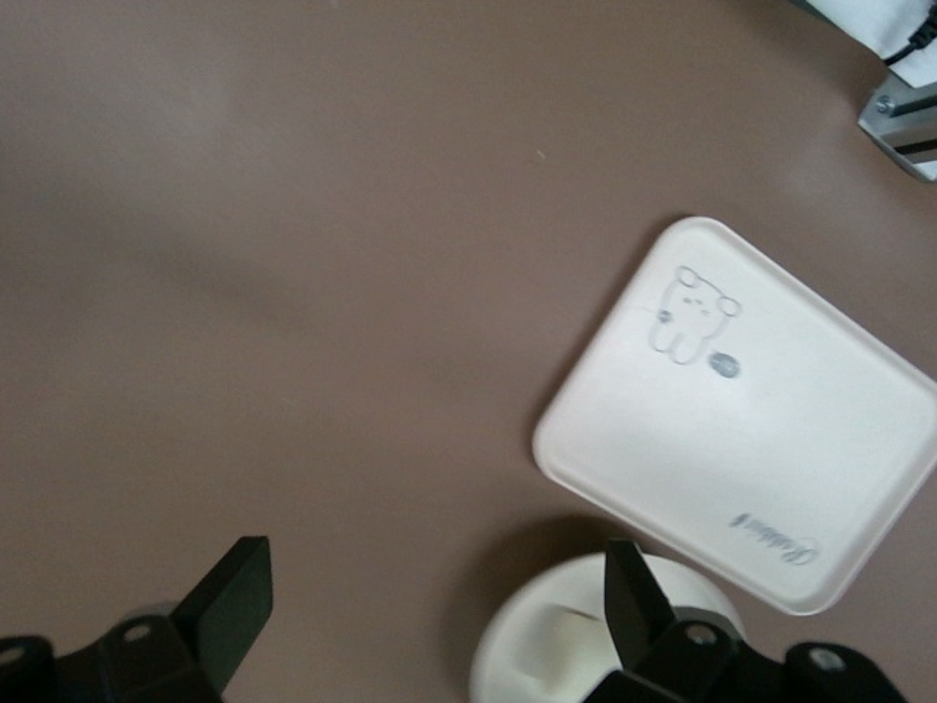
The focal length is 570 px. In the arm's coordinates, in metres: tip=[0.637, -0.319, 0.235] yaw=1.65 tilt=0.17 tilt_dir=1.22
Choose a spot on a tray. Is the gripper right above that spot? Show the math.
Tray: pixel (747, 425)
Spot straight below the gripper: (406, 392)
Gap right in the image ≈ 0.268 m
Gap up in the image ≈ -0.040 m
Image right, in the arm's axes = (cos(yaw), sin(yaw)) = (cos(1.65), sin(1.65)) = (-0.079, 0.997)
Image up, in the arm's axes = (-sin(yaw), cos(yaw)) = (-0.997, -0.079)
Move = gap right × image right + gap up × image up = 0.268 × (-0.079, 0.997) + (-0.040) × (-0.997, -0.079) = (0.019, 0.270) m
New position = tip + move = (0.637, -0.319) + (0.019, 0.270) = (0.656, -0.049) m
Length of the move = √(0.019² + 0.270²) = 0.271 m
Lined up (within 0.02 m)? 0.271 ≥ 0.02, so no
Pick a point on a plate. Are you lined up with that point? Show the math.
Plate: pixel (513, 659)
Spot straight below the gripper: (406, 392)
Gap right in the image ≈ 0.077 m
Gap up in the image ≈ -0.220 m
Image right, in the arm's axes = (cos(yaw), sin(yaw)) = (cos(1.65), sin(1.65)) = (-0.079, 0.997)
Image up, in the arm's axes = (-sin(yaw), cos(yaw)) = (-0.997, -0.079)
Move = gap right × image right + gap up × image up = 0.077 × (-0.079, 0.997) + (-0.220) × (-0.997, -0.079) = (0.213, 0.094) m
New position = tip + move = (0.637, -0.319) + (0.213, 0.094) = (0.850, -0.225) m
Length of the move = √(0.213² + 0.094²) = 0.233 m
Lined up (within 0.02 m)? 0.233 ≥ 0.02, so no
